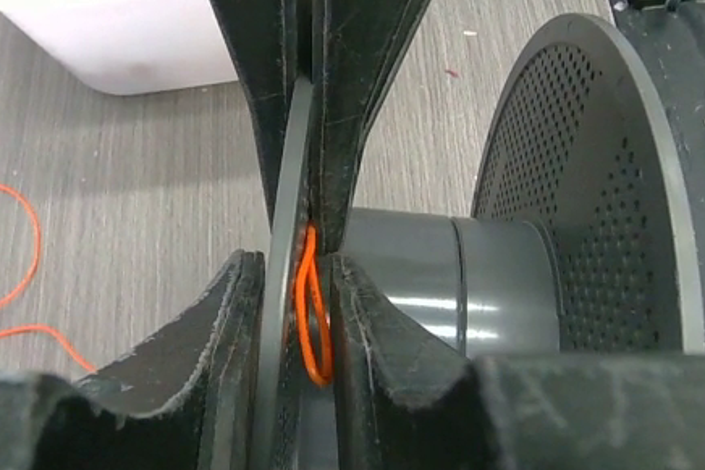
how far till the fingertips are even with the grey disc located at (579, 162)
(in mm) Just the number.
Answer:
17
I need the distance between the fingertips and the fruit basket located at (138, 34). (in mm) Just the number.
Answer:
277
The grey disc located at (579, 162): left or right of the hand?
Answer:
right
